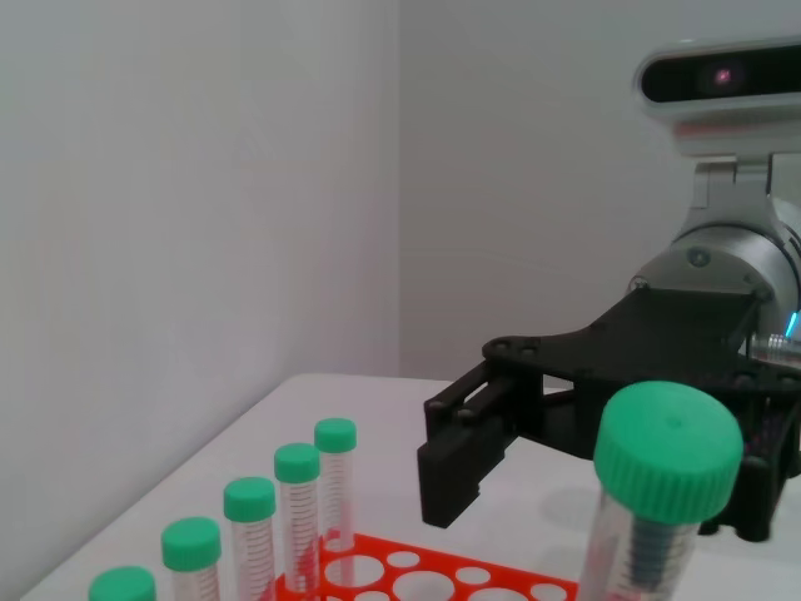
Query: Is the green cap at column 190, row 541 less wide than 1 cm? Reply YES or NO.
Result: NO.
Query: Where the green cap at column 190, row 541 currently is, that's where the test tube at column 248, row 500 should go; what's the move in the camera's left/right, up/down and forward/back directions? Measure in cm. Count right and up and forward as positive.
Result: -1.5, -0.7, -3.0
